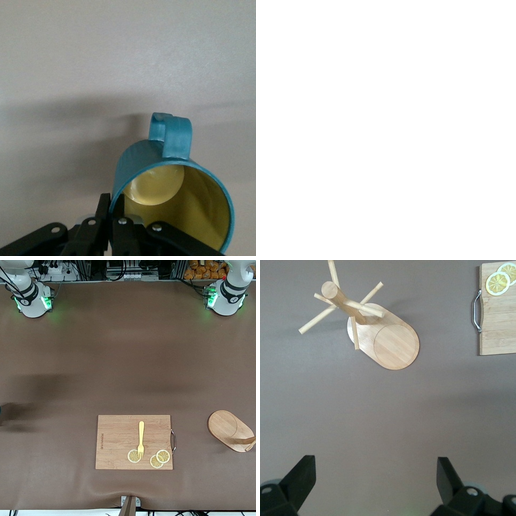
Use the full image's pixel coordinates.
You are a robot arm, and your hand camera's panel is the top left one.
As for the cup seen at (x=168, y=182) and the spot at pixel (x=175, y=96), the farther away is the spot at pixel (x=175, y=96).
Of the spot at pixel (x=141, y=160) and the spot at pixel (x=19, y=152), the one nearer the lens is the spot at pixel (x=141, y=160).
A straight line from the cup seen at (x=168, y=182) to the spot at pixel (x=175, y=96) would be 4.2 inches long.
The spot at pixel (x=97, y=40) sits 9.7 inches from the camera.
